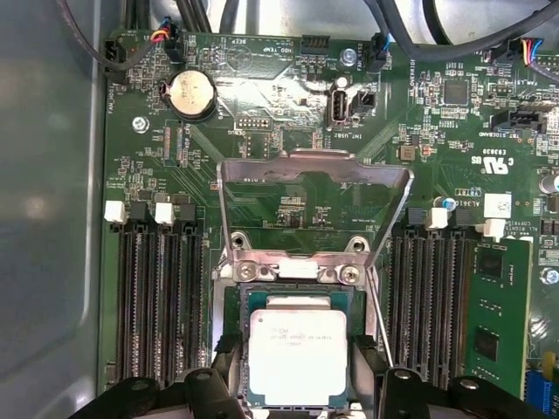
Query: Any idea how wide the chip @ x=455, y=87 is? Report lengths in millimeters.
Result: Close to 11 mm.
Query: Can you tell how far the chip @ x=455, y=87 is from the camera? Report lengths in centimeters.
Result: Close to 16.2 cm.
